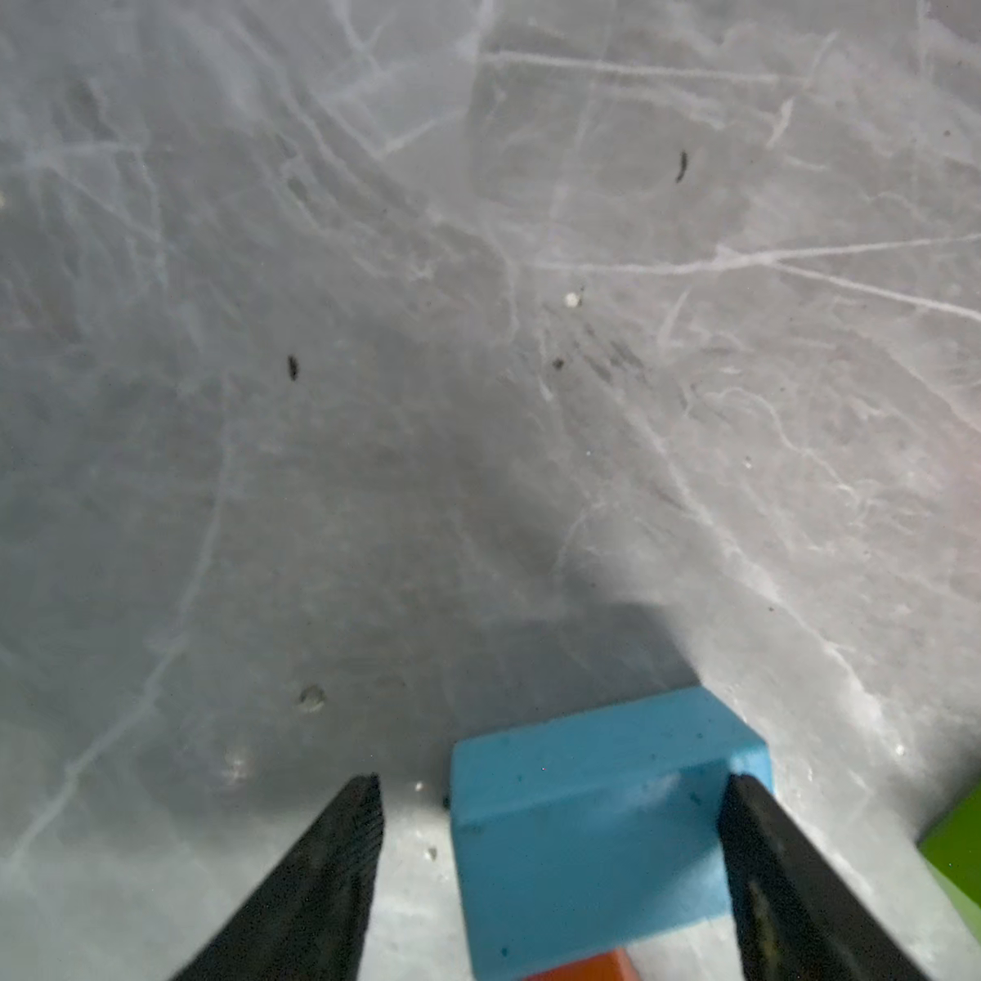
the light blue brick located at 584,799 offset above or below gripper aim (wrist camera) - Up 0.5 cm.
